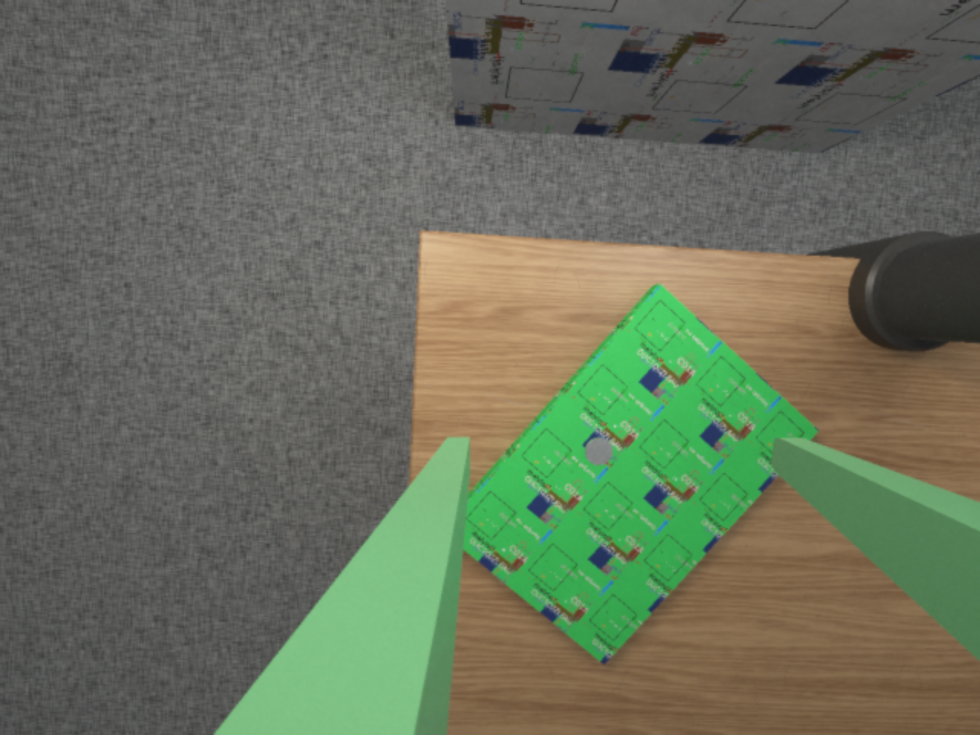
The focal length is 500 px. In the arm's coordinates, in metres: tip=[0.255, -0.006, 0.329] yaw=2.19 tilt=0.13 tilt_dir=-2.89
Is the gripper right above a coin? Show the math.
Coin: pixel (599, 450)
Going straight down, the gripper lands at: (519, 364)
Error right in the image ≈ 0.059 m
Error up in the image ≈ -0.064 m
Image right, in the arm's axes = (cos(yaw), sin(yaw)) = (cos(2.19), sin(2.19)) = (-0.580, 0.814)
Image up, in the arm's axes = (-sin(yaw), cos(yaw)) = (-0.814, -0.580)
Move = error right × image right + error up × image up = 0.059 × (-0.580, 0.814) + (-0.064) × (-0.814, -0.580) = (0.018, 0.085) m
New position = tip + move = (0.255, -0.006) + (0.018, 0.085) = (0.273, 0.079) m
Length of the move = √(0.018² + 0.085²) = 0.087 m
Lined up (within 0.02 m)? 0.087 ≥ 0.02, so no
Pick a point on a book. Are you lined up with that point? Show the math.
Book: pixel (651, 484)
Going straight down, the gripper lands at: (519, 364)
Error right in the image ≈ 0.100 m
Error up in the image ≈ -0.092 m
Image right, in the arm's axes = (cos(yaw), sin(yaw)) = (cos(2.19), sin(2.19)) = (-0.580, 0.814)
Image up, in the arm's axes = (-sin(yaw), cos(yaw)) = (-0.814, -0.580)
Move = error right × image right + error up × image up = 0.100 × (-0.580, 0.814) + (-0.092) × (-0.814, -0.580) = (0.017, 0.135) m
New position = tip + move = (0.255, -0.006) + (0.017, 0.135) = (0.272, 0.129) m
Length of the move = √(0.017² + 0.135²) = 0.136 m
Lined up (within 0.02 m)? 0.136 ≥ 0.02, so no
